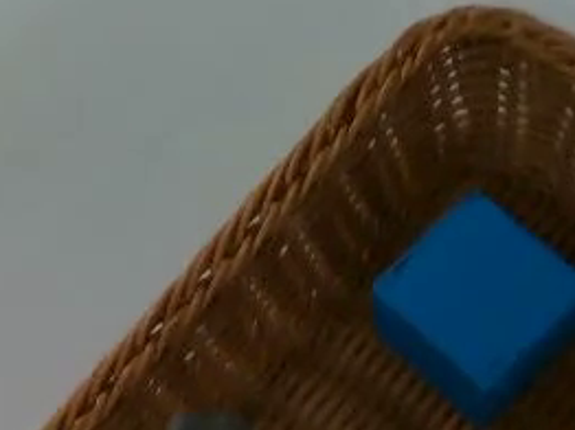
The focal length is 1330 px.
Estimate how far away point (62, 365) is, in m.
0.498
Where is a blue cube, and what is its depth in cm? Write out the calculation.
Location: (477, 306)
Endpoints: (417, 369), (538, 242)
Apparent size = √((538 − 417)² + (369 − 242)²) = 175 px
Physical size ≈ 6.1 cm
Depth = focal length × physical size / apparent size = 1330 × 6.1 / 175 = 46.4 cm
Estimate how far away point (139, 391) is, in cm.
43.3
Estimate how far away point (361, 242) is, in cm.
48.3
